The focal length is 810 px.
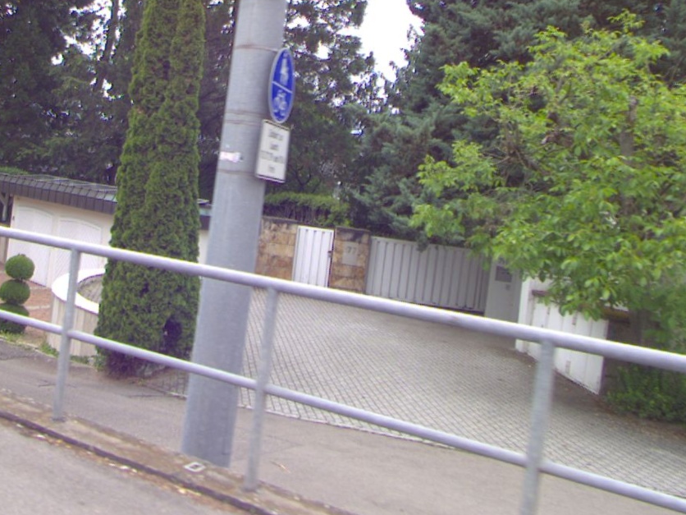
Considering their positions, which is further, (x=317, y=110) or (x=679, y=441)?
(x=317, y=110)

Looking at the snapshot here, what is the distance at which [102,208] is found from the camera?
66.9ft

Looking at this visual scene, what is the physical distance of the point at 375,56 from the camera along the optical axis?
26.2 meters

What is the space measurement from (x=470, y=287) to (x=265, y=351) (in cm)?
891

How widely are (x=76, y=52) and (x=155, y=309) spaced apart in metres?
25.3

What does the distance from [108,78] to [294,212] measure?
31.9ft

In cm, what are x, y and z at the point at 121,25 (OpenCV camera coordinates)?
(-735, -738, 2571)

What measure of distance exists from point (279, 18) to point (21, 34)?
2675 cm

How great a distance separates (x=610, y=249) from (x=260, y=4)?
7.51 meters

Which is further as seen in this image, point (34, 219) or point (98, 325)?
point (34, 219)

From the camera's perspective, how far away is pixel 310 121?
92.7 feet

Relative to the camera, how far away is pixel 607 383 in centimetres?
1325

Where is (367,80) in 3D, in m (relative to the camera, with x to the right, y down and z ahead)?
(0.76, -5.97, 28.56)

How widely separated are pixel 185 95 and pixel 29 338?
668cm

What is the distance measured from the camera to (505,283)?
2015 centimetres

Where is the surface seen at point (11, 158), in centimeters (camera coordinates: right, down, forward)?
(-1208, -341, 2783)

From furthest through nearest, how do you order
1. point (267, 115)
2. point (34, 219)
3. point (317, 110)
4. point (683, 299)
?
1. point (317, 110)
2. point (34, 219)
3. point (683, 299)
4. point (267, 115)

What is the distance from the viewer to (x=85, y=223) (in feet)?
70.2

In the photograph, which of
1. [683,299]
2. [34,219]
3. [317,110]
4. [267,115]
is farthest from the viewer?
[317,110]

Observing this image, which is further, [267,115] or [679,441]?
[679,441]

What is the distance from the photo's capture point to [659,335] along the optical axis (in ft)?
37.4

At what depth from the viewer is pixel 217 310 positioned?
459 centimetres

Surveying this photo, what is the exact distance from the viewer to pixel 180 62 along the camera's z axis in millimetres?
11076
